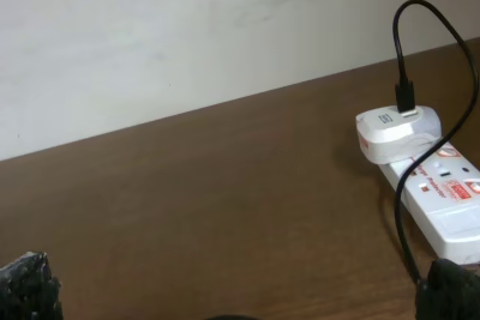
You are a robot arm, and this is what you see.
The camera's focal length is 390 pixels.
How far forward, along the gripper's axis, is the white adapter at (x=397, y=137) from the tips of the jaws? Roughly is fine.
24 cm
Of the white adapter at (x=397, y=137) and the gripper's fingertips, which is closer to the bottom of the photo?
the gripper's fingertips
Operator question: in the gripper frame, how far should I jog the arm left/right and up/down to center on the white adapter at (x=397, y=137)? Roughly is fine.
14 cm right, 8 cm down
